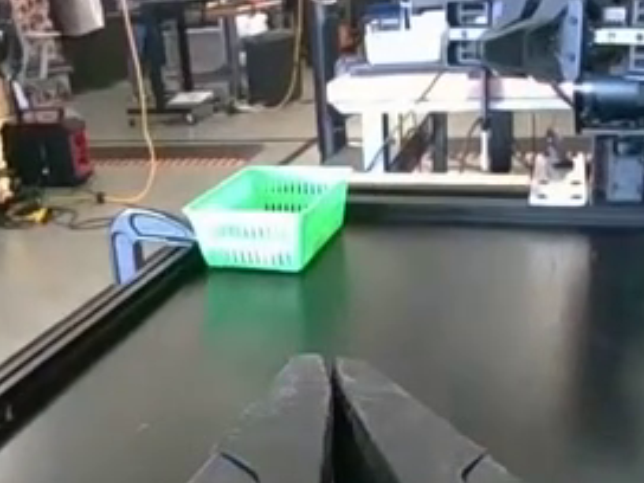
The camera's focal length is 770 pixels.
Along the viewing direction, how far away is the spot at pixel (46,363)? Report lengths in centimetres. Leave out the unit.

48.9

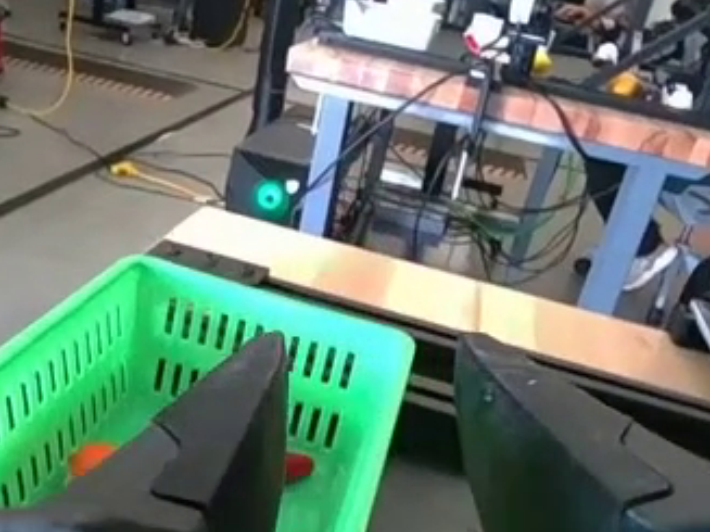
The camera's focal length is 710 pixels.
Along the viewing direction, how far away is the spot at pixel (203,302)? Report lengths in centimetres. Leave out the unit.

26.3

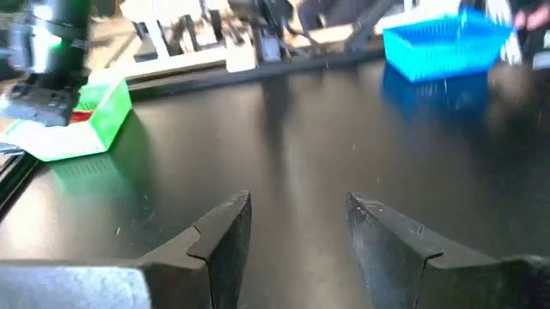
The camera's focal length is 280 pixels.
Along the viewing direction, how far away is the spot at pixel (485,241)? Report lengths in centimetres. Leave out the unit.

21.8

